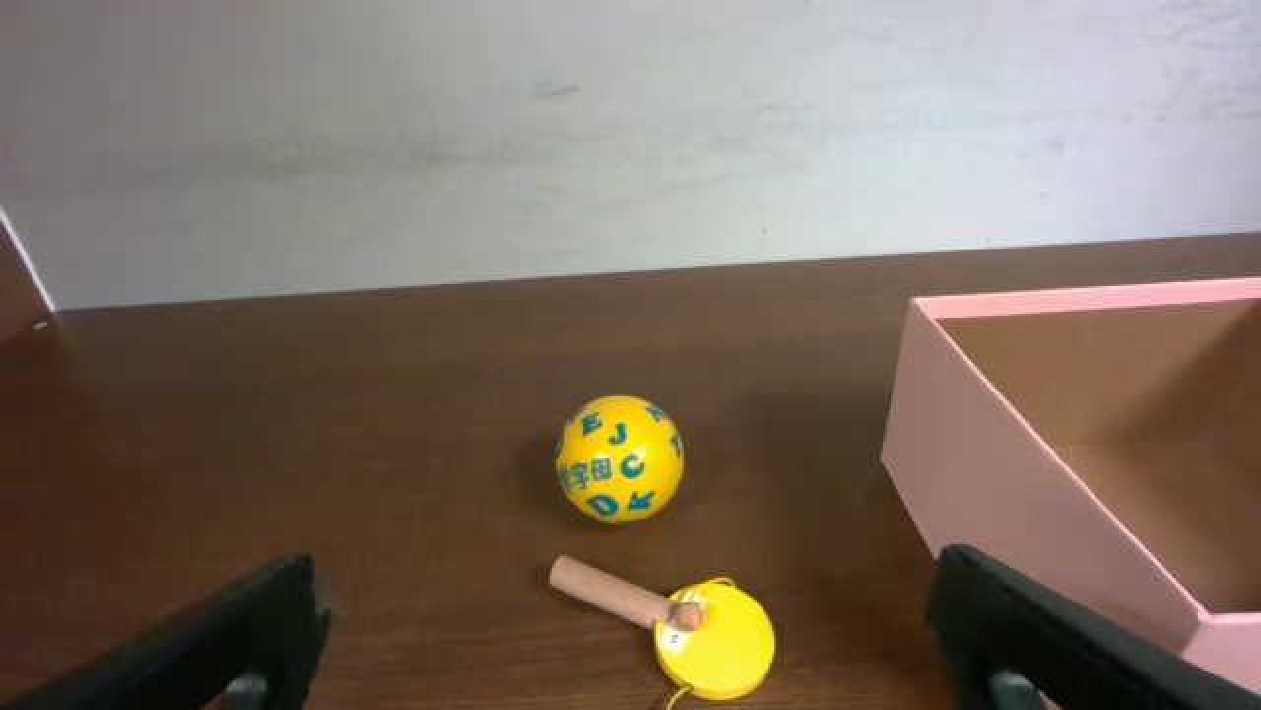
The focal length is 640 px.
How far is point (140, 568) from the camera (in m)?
0.326
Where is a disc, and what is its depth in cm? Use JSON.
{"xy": [716, 659], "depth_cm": 25.5}
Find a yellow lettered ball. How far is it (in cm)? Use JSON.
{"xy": [619, 446], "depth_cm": 32.1}
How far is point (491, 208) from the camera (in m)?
0.584
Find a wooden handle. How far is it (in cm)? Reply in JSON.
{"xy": [580, 580], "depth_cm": 28.7}
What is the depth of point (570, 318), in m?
0.543
